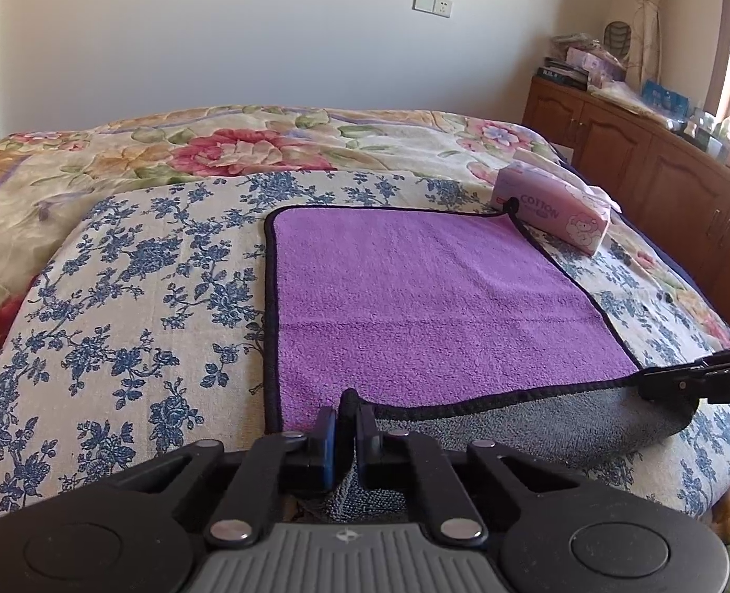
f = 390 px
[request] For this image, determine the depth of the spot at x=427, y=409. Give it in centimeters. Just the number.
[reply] 20
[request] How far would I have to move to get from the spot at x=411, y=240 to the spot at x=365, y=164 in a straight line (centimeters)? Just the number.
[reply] 31
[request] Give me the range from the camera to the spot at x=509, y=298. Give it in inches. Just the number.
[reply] 12
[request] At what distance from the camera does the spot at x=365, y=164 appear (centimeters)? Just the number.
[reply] 62
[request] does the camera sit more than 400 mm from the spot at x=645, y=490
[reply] No
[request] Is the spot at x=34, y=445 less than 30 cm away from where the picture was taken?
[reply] Yes
